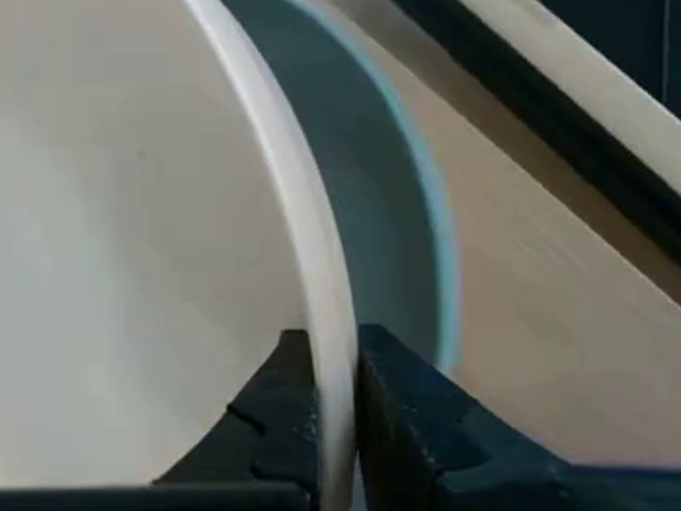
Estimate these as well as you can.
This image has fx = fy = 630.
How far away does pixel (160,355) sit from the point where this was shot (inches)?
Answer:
5.9 inches from the camera.
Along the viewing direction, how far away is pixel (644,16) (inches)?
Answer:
It's about 24.6 inches away.
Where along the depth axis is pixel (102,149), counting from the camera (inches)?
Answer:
That's 6.0 inches.
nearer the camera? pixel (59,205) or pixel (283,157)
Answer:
Pixel (283,157), it seems.
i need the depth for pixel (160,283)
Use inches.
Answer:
Its depth is about 5.8 inches.
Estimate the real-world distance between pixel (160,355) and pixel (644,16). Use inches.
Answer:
roughly 24.8 inches
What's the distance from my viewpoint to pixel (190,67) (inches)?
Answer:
Roughly 4.9 inches.
